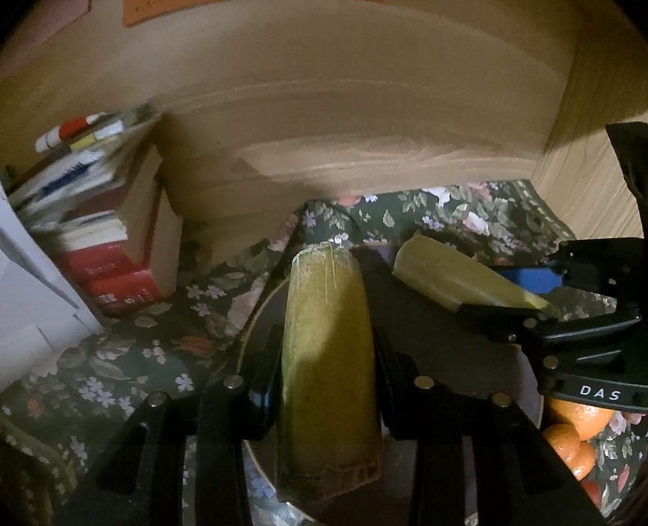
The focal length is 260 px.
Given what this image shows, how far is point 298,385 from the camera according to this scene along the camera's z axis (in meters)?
0.077

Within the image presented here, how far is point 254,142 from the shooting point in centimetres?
20.7

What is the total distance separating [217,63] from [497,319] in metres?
0.251

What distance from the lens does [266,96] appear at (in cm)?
17.9

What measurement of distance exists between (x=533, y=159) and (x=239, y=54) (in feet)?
1.396

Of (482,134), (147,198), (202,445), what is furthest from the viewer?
(482,134)

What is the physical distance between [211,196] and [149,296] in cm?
11.7

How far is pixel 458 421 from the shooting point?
2.20 inches

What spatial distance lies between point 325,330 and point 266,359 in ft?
0.078

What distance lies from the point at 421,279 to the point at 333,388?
10.1cm

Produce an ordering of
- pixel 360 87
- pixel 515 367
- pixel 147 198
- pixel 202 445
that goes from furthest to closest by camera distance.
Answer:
1. pixel 360 87
2. pixel 147 198
3. pixel 515 367
4. pixel 202 445

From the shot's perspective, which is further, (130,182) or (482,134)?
(482,134)

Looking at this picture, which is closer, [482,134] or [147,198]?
[147,198]

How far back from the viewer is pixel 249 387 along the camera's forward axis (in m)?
0.074

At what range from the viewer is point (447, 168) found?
0.280m

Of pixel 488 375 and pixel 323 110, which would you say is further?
pixel 323 110

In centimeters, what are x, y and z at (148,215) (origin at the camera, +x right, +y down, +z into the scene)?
(-13.4, -3.7, 16.7)

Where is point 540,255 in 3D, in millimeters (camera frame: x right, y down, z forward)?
(241, -8, 221)

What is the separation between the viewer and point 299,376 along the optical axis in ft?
0.261

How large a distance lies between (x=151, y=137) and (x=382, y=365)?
0.233m

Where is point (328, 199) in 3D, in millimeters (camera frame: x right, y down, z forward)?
(5, -63, 256)

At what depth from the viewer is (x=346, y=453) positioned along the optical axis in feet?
0.198

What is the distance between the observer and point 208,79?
15.2 centimetres
